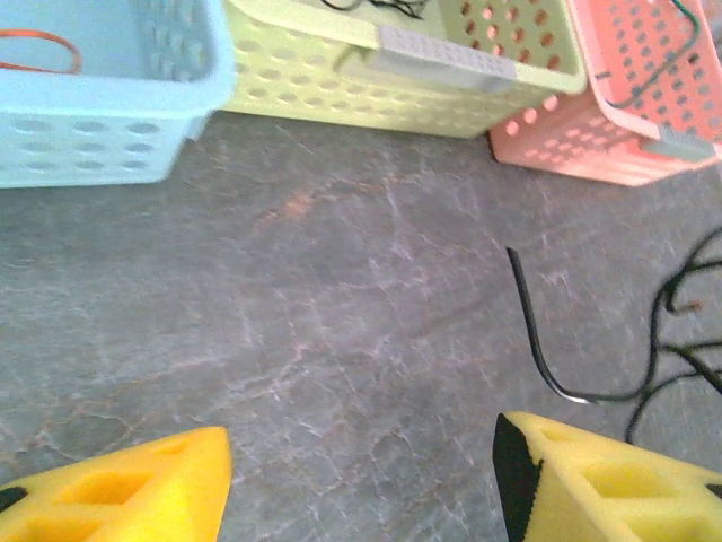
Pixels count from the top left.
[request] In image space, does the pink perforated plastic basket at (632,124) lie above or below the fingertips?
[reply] above
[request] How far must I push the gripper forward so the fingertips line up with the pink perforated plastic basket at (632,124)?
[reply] 20.1 centimeters
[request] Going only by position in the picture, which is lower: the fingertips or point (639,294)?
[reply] the fingertips
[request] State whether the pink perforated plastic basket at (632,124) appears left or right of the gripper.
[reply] right
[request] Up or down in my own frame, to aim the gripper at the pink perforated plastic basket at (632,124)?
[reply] up
